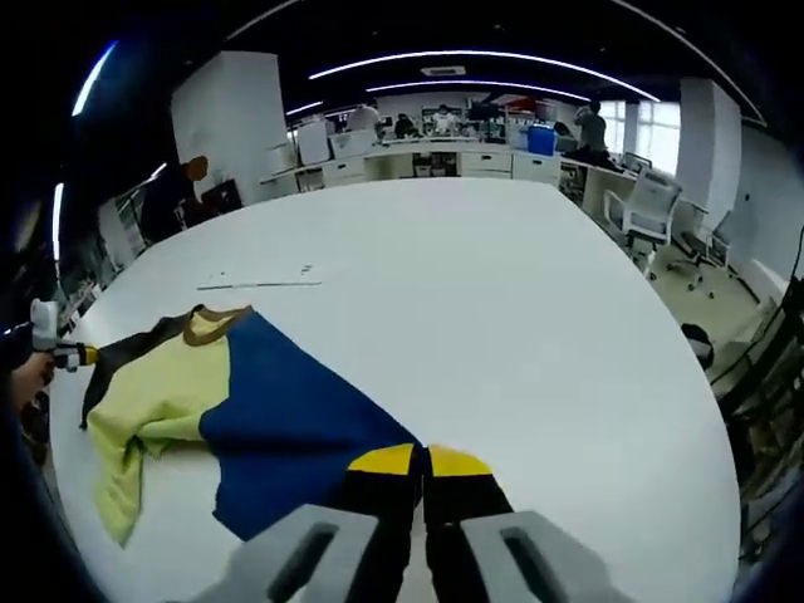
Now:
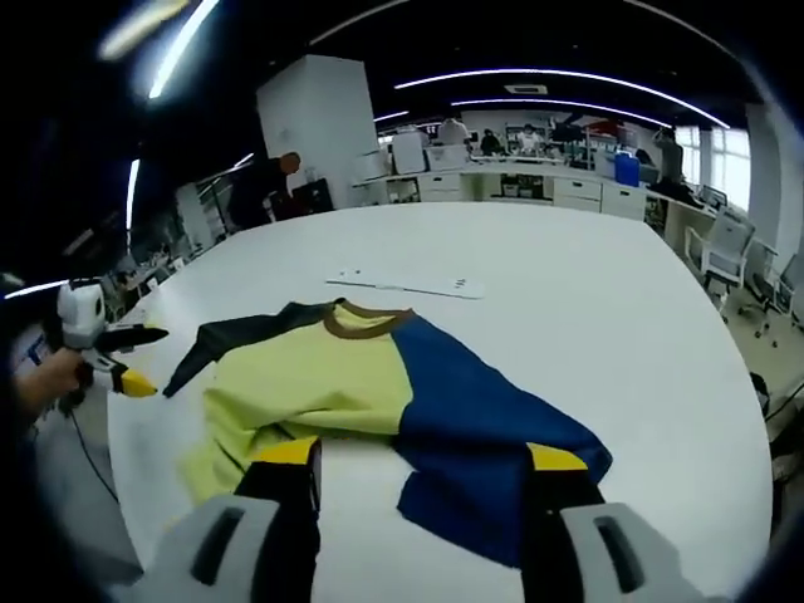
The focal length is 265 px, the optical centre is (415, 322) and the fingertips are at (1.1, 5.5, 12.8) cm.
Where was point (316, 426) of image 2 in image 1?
[156, 438]
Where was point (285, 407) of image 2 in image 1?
[134, 421]
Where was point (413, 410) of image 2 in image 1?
[217, 413]
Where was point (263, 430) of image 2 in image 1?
[130, 446]
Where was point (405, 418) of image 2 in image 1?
[203, 423]
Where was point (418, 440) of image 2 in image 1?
[225, 444]
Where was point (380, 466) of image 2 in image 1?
[203, 472]
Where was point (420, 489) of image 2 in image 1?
[230, 493]
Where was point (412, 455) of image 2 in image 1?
[223, 460]
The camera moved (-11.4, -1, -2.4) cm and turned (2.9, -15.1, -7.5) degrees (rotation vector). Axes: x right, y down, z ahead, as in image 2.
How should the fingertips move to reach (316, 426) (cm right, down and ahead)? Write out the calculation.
Same point in image 1: (156, 438)
Lens distortion: too large to triangulate
Estimated depth ≈ 21.9 cm
Right of the camera ≈ -9.1 cm
Down from the camera ≈ 9.6 cm
Offset = (right, down, depth) - fingertips = (-9.1, 9.6, 21.9) - (1.1, 5.5, 12.8) = (-10.2, 4.1, 9.1) cm
If I closed now, would that point be between the fingertips? no
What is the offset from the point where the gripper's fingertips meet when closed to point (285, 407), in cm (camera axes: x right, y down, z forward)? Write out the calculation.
Same point in image 1: (134, 421)
Lens distortion: too large to triangulate
Estimated depth ≈ 20.5 cm
Right of the camera ≈ -11.4 cm
Down from the camera ≈ 7.5 cm
Offset = (right, down, depth) - fingertips = (-11.4, 7.5, 20.5) - (1.1, 5.5, 12.8) = (-12.5, 2.0, 7.7) cm
If I closed now, would that point be between the fingertips? no
